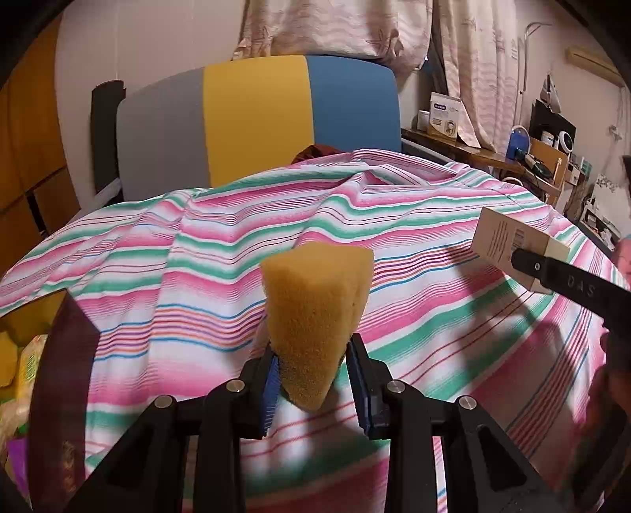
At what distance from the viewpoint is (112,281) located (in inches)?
7.17

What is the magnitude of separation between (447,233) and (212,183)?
2.476ft

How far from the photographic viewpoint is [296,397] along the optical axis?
4.45 inches

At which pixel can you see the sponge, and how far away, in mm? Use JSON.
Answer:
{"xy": [316, 324], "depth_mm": 92}

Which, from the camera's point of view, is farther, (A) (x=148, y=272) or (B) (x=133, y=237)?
(B) (x=133, y=237)

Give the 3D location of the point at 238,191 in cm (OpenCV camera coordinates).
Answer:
(-10.7, -12.0, 31.9)

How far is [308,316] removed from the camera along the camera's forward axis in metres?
0.091

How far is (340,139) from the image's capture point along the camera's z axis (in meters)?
0.770

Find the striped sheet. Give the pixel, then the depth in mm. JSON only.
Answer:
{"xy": [434, 221], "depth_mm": 286}

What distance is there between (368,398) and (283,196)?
29.4cm

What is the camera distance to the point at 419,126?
40.70 inches

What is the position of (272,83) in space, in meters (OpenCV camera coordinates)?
(-0.141, -0.658, 0.626)

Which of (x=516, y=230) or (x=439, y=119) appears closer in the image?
(x=516, y=230)

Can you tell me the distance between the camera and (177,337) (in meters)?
0.140

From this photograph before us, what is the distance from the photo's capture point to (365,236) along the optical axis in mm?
251

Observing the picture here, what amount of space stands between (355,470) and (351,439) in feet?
0.058

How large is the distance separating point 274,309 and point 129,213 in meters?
0.378

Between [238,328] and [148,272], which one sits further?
[148,272]

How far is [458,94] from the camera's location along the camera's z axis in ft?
2.617
